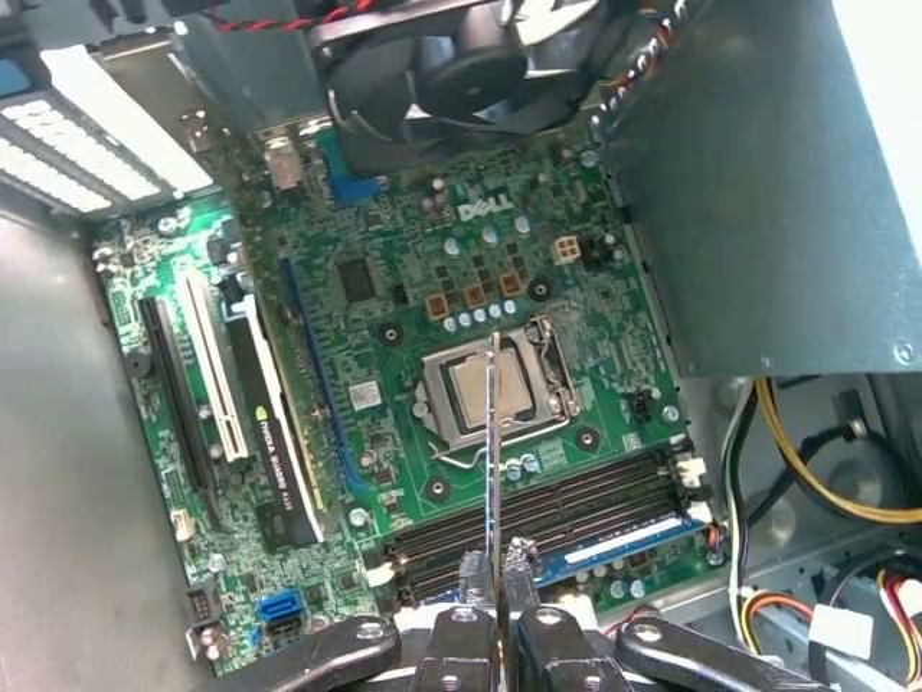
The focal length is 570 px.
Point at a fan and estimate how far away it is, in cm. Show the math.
Location: (430, 80)
Endpoints: (329, 107), (628, 25)
Size in pixels = sqrt((628 - 329)^2 + (107 - 25)^2) = 310 px
Actual size ≈ 9.4 cm
Depth = focal length * actual size / size in pixels = 570 * 9.4 / 310 = 17.3 cm
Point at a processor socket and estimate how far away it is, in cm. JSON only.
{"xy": [536, 402], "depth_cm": 27.2}
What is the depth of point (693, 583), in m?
0.286
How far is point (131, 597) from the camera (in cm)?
22.0
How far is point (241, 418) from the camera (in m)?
0.254
